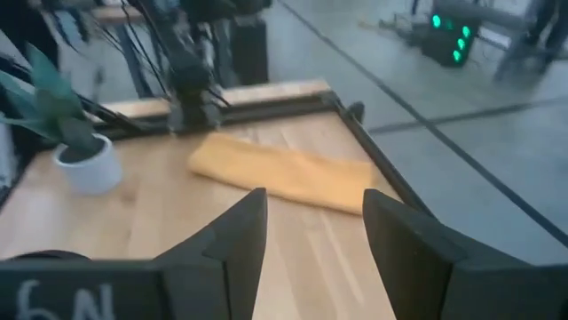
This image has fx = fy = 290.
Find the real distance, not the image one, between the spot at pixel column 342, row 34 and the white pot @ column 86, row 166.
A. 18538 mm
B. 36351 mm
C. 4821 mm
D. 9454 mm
C
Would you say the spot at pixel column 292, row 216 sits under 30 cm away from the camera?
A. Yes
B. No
B
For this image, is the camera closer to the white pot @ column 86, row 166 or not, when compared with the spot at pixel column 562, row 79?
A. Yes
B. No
A
